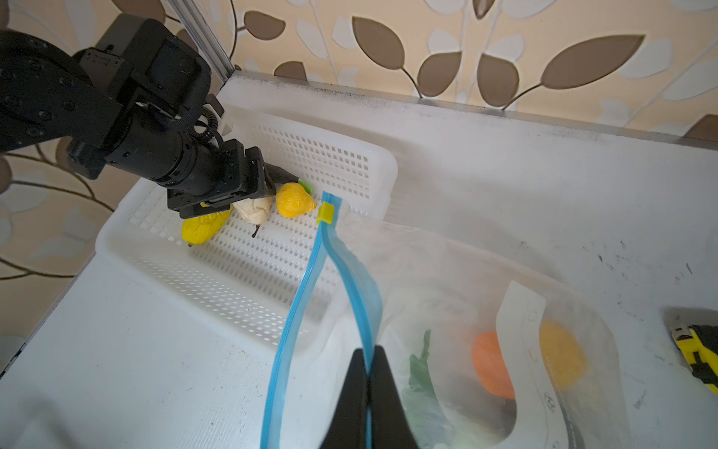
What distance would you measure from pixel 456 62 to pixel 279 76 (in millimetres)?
421

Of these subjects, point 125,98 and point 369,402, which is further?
point 125,98

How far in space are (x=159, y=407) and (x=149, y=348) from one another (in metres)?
0.08

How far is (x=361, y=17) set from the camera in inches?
17.35

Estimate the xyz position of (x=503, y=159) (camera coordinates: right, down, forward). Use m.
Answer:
(0.228, -0.091, 0.424)

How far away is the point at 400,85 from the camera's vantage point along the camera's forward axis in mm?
525

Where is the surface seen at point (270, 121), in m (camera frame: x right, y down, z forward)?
(-0.151, -0.139, 0.390)

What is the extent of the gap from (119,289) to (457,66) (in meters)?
0.68

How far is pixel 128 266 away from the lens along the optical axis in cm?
30.5

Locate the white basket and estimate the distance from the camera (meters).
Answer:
(217, 268), 0.399 meters

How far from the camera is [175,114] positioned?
23.8 cm

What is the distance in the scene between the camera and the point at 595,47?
1.184ft

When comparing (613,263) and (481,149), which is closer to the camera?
(613,263)

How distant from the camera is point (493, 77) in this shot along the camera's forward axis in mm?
447

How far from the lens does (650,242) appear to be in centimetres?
34.0

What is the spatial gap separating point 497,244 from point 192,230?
464 mm

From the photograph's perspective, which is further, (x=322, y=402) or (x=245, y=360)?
(x=245, y=360)

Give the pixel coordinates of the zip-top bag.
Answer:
[466, 311]

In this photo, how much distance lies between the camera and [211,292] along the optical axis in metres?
0.33
